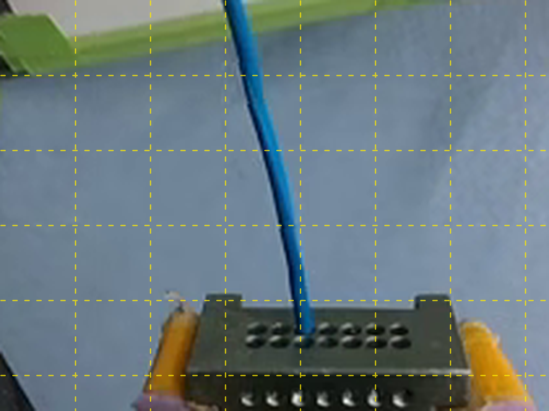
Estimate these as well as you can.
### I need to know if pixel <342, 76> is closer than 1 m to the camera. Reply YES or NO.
YES

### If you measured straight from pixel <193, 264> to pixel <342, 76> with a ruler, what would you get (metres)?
I get 0.225 m.

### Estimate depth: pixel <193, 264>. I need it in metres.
The camera is 0.722 m from pixel <193, 264>.

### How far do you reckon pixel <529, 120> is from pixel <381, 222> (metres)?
~0.150 m

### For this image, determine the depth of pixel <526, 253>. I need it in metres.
0.675 m.

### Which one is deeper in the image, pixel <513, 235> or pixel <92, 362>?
Farther: pixel <92, 362>

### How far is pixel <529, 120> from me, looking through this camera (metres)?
Roughly 0.620 m.

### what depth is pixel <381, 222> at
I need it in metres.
Somewhere near 0.678 m.

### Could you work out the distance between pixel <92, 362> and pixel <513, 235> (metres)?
Close to 0.431 m.

